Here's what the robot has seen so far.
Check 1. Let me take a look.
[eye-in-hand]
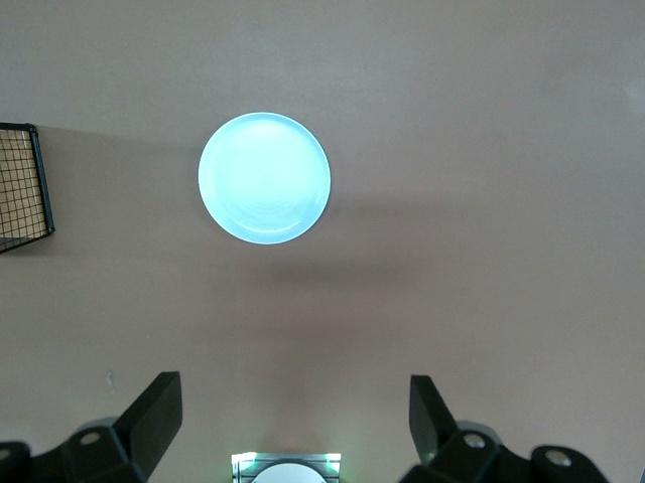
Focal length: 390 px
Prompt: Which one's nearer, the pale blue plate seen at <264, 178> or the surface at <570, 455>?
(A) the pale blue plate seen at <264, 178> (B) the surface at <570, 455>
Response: (B)

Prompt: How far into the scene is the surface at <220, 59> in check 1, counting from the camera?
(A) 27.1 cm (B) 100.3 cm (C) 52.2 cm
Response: (C)

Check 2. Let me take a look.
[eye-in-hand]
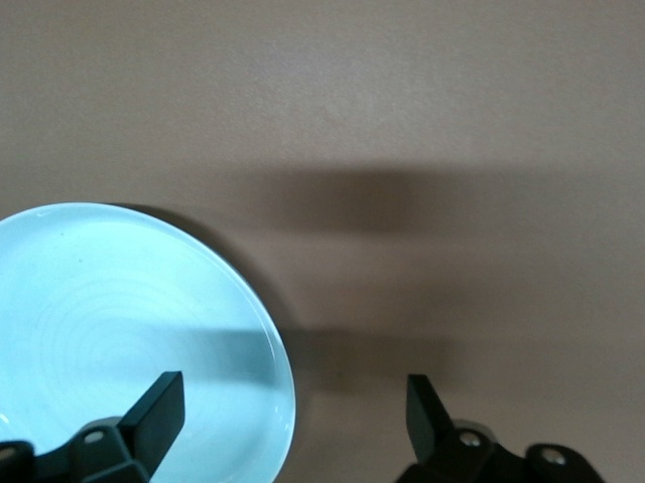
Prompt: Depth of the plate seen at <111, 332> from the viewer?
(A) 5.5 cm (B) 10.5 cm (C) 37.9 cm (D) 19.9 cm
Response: (D)

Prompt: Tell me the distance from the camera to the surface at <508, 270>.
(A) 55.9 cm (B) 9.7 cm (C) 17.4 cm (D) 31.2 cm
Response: (C)

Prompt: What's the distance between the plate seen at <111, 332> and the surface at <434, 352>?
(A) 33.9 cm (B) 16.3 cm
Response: (B)

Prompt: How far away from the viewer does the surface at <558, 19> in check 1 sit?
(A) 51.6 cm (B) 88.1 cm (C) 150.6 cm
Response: (A)

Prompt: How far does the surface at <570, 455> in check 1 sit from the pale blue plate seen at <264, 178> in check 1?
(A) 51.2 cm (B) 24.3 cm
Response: (A)

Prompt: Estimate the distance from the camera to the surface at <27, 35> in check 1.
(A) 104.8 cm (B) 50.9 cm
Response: (B)

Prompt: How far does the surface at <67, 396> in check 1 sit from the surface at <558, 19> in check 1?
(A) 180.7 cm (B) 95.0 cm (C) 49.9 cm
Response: (B)

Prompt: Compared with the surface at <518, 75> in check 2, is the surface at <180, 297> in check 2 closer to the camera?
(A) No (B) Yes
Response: (A)

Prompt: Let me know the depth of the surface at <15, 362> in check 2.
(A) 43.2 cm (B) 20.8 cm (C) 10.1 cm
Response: (B)

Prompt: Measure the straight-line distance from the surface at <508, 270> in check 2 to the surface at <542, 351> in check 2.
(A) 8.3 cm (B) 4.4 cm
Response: (B)

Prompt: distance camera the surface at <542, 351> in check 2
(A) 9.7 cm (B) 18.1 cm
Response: (B)

